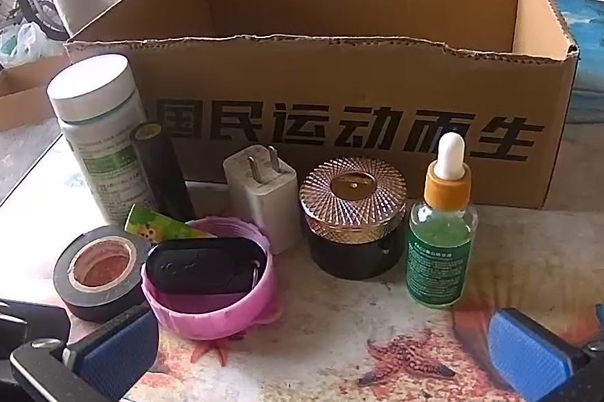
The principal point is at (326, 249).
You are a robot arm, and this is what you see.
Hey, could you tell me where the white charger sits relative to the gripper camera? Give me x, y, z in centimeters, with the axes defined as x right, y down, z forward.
(-3.3, -0.4, 28.5)
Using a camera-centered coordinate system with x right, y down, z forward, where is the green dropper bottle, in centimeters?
(5.5, 1.2, 23.4)
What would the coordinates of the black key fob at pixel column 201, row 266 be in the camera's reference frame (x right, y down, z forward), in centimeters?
(-6.6, 4.0, 27.4)
